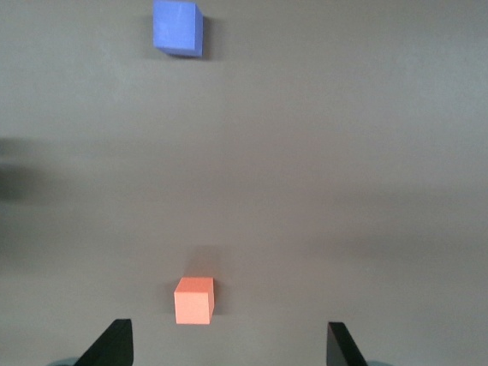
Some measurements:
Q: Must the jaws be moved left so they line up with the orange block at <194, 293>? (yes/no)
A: yes
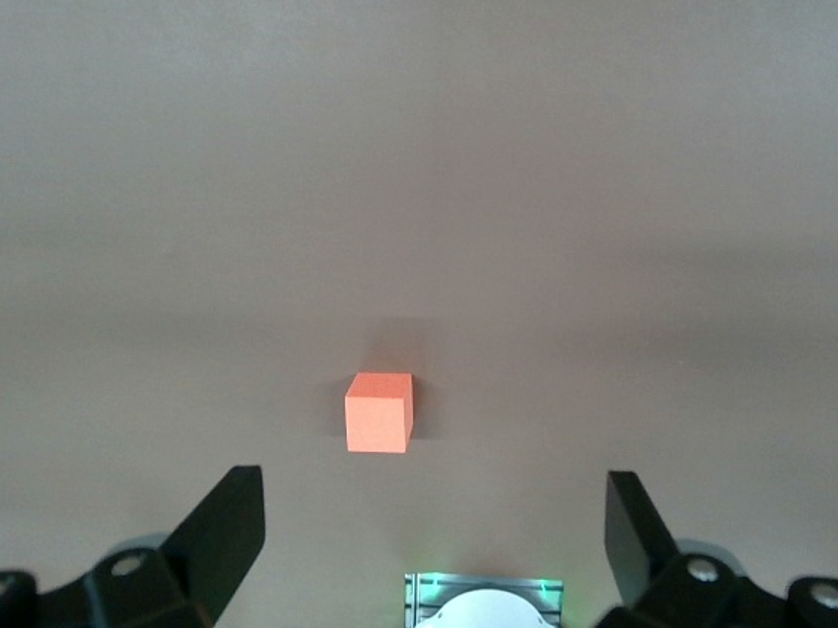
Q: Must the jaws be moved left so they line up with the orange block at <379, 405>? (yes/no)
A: yes
